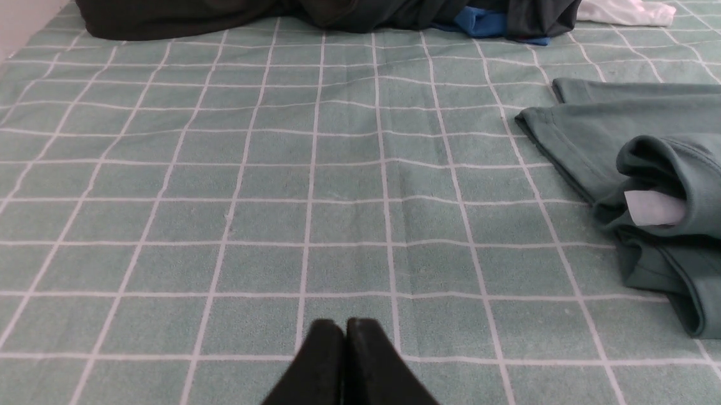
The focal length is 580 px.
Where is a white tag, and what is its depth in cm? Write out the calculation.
Location: (655, 209)
Edge pixels: (655, 191), (655, 225)
Span in the image = 225 - 191 = 34 px
True span ≈ 1.7 cm
Distance from the camera = focal length · true span / span in the image = 580 · 1.7 / 34 = 29.0 cm
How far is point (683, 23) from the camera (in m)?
0.582
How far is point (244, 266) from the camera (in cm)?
31.5
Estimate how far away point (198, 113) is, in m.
0.450
